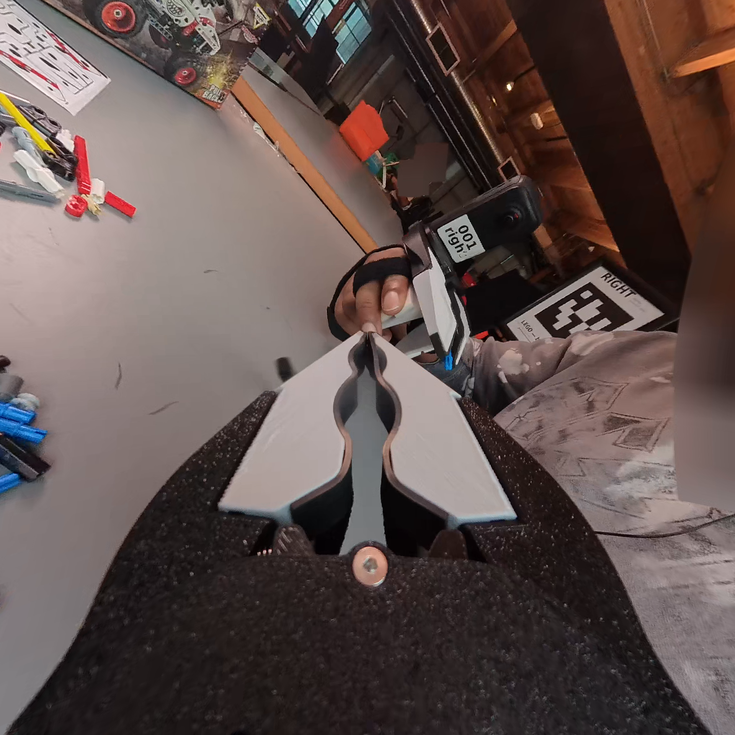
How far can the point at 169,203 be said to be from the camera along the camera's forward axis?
9.83 inches

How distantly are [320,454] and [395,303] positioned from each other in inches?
5.92

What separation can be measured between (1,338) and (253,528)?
0.472ft

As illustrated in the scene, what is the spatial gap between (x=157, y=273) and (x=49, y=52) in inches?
8.33

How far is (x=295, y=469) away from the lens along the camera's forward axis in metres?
0.073

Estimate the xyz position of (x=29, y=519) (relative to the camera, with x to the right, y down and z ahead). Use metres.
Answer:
(-0.112, 0.050, 0.102)

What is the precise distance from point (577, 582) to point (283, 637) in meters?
0.049

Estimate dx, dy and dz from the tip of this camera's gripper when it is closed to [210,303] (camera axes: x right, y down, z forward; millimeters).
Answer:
(-115, -32, 72)

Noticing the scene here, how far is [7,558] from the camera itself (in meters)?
0.095

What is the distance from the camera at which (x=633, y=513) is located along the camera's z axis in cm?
22.2

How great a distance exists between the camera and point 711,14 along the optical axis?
8.198 ft

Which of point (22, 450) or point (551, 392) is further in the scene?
point (551, 392)

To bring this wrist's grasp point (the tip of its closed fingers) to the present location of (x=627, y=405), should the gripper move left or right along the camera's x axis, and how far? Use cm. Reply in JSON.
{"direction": "right", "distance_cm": 24.2}

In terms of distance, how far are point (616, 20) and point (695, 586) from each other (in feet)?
14.669

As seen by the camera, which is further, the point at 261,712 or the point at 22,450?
the point at 22,450

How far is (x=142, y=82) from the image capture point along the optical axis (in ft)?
1.063

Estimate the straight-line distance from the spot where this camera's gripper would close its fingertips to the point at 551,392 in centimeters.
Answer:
29.8

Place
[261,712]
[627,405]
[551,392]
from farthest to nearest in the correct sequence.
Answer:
[551,392]
[627,405]
[261,712]

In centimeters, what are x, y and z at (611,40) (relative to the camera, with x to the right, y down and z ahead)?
(219.0, -293.0, 276.3)

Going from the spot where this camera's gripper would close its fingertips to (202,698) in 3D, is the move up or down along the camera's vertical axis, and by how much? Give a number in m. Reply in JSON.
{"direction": "down", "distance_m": 0.056}

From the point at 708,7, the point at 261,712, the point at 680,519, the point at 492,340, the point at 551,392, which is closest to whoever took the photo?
the point at 261,712

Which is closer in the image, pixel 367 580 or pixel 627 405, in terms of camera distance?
pixel 367 580

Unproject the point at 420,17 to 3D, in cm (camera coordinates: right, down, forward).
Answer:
(79.1, -525.6, 463.5)

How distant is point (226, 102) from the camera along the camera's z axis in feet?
1.669

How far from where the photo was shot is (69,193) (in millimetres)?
182

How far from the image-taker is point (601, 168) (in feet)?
10.856
